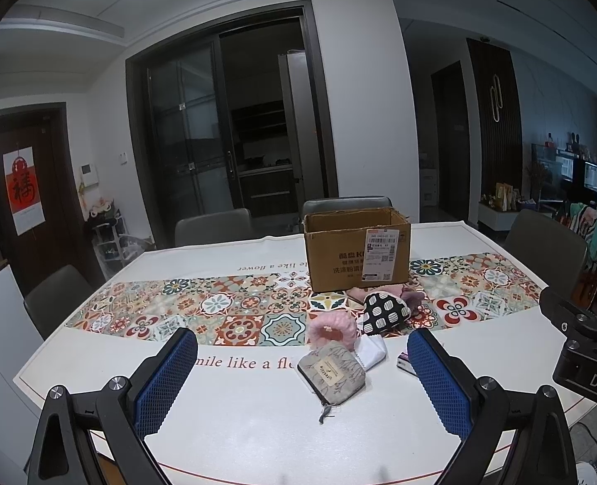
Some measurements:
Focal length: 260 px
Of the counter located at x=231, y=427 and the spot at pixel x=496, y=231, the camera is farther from the spot at pixel x=496, y=231.
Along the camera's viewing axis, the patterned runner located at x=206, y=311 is 22 in out.
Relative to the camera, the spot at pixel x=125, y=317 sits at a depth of 22 in.
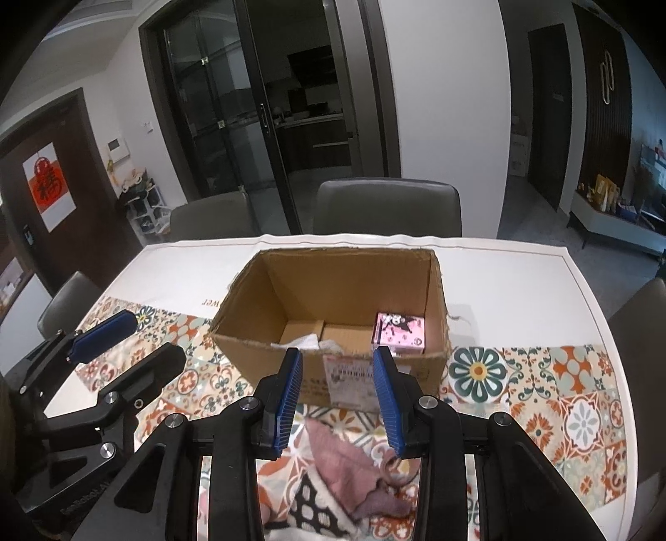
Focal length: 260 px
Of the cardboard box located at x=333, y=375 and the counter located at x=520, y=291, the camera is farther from the counter.
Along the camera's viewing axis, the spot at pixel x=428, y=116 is 38 in out.
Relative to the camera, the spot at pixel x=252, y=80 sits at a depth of 41 in.
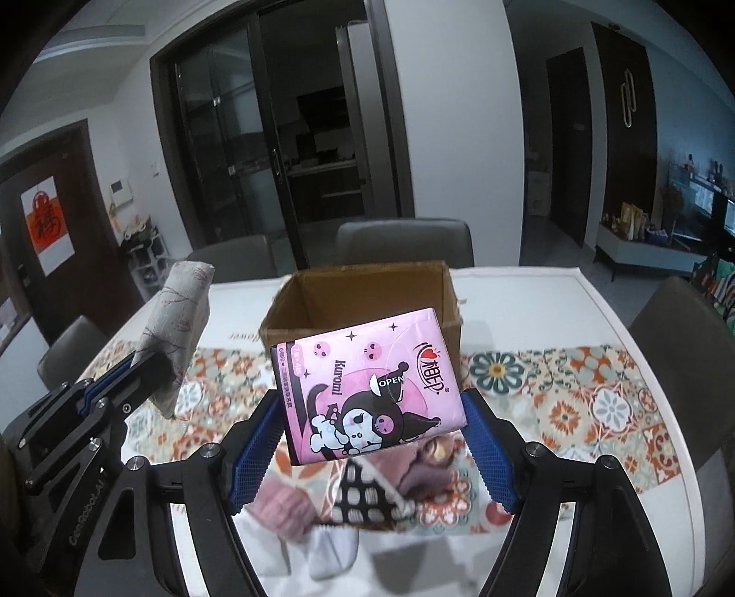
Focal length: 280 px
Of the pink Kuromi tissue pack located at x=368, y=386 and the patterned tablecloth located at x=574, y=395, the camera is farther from the patterned tablecloth.
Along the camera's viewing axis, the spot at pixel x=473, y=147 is 44 in out.
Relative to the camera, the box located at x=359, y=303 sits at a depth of 17 in.
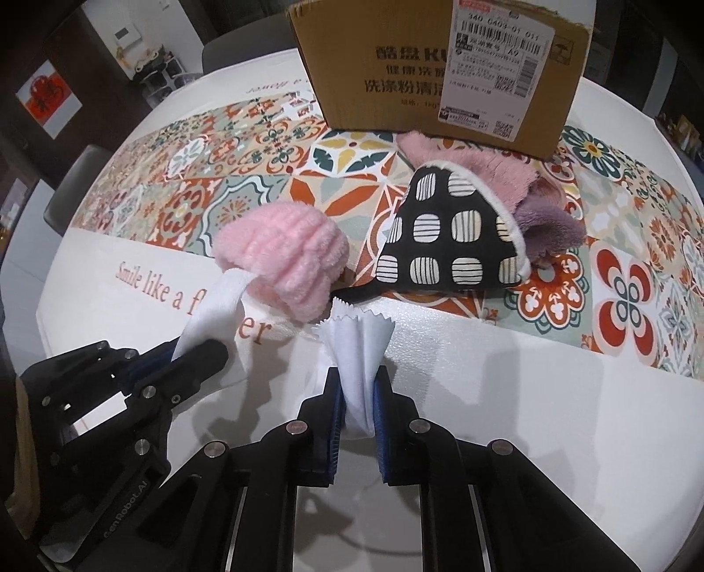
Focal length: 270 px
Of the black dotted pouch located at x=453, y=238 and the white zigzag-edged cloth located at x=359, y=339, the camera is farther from the black dotted pouch.
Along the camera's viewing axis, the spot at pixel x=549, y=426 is 5 in out.
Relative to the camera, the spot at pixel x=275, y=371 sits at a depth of 7 in.
